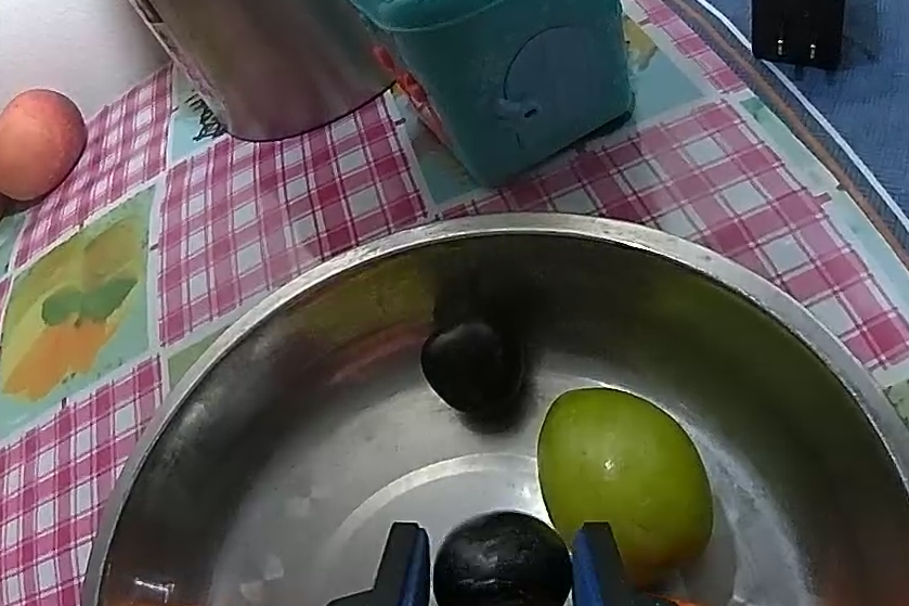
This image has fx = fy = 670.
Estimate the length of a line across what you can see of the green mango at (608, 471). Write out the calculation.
True size ≈ 4.7 cm
Edge pixels: (539, 432), (712, 531)
Size in the image = √((712 - 539)² + (531 - 432)²) = 199 px
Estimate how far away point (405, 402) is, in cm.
20.5
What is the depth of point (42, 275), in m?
0.303
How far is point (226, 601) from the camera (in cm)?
18.8
